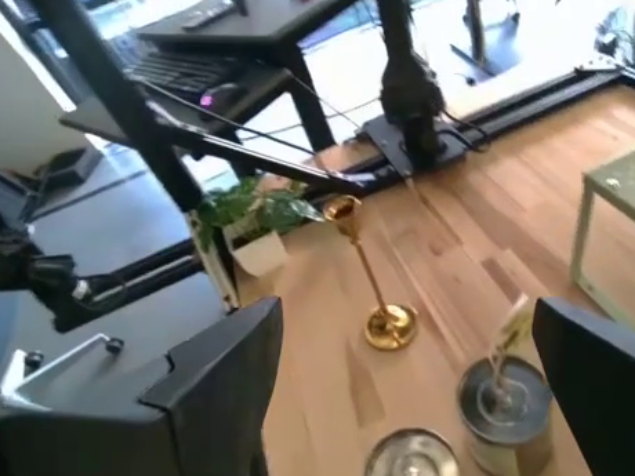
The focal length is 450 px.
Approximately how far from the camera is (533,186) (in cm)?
61.2

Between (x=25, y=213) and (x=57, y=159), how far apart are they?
0.591 m

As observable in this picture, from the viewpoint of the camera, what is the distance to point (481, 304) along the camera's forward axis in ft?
1.675

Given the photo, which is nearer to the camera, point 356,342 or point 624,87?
point 356,342

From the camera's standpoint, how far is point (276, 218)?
1.996ft

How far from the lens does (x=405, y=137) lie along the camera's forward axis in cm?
71.6

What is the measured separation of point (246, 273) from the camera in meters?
0.699

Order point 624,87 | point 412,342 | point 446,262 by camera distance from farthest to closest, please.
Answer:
point 624,87 > point 446,262 > point 412,342

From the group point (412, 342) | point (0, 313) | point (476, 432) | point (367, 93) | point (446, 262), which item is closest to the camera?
point (476, 432)

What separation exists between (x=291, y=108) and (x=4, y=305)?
4.267ft

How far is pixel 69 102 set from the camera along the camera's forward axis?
355.7 centimetres

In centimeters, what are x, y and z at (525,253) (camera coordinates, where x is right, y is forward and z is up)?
(26.3, 53.7, -1.9)

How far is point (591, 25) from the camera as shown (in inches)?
102.11

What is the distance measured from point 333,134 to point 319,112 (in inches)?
3.07

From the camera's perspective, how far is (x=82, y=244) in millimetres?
2721

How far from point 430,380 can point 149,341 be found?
5.506 feet

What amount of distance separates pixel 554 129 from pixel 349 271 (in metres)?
0.412

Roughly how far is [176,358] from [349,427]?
1.427 feet

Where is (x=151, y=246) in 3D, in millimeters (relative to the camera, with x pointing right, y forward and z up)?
(-854, 2458, -42)

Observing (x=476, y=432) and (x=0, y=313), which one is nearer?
(x=476, y=432)

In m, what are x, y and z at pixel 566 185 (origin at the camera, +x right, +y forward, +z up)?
(0.352, 0.591, 0.074)

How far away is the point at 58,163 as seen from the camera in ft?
11.523
